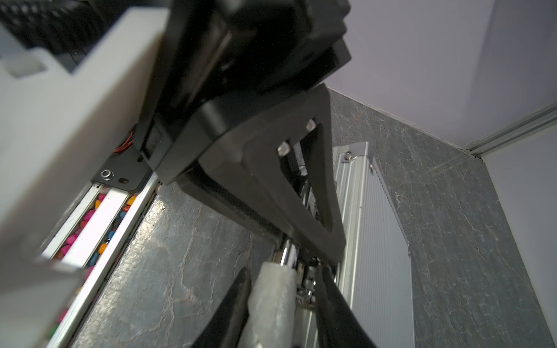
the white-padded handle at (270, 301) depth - 7.3 cm
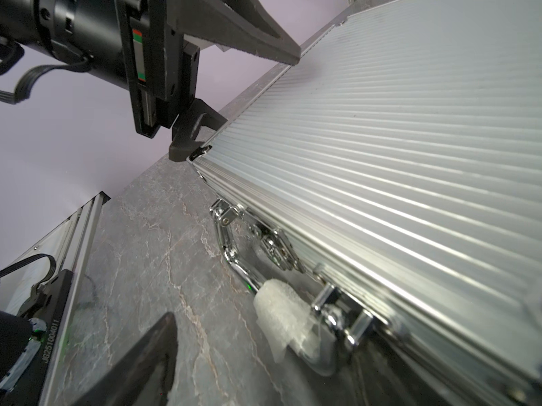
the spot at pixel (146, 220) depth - 29.2 cm
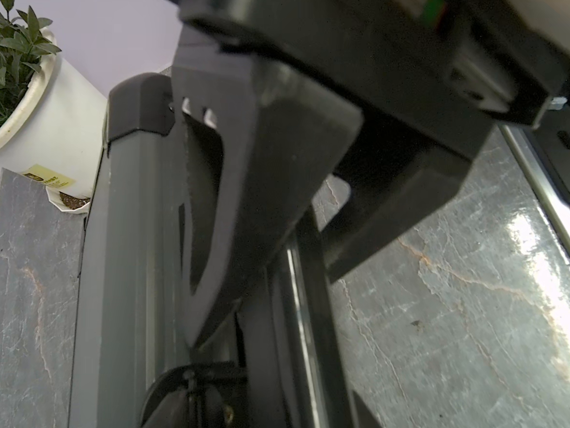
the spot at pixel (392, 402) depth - 24.3 cm
